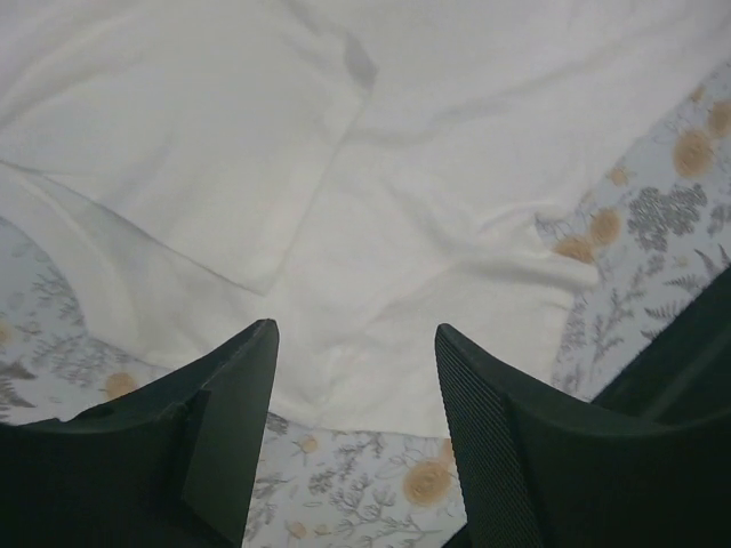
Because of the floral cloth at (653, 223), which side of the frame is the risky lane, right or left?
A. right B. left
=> A
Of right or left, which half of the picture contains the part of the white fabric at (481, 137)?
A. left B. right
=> B
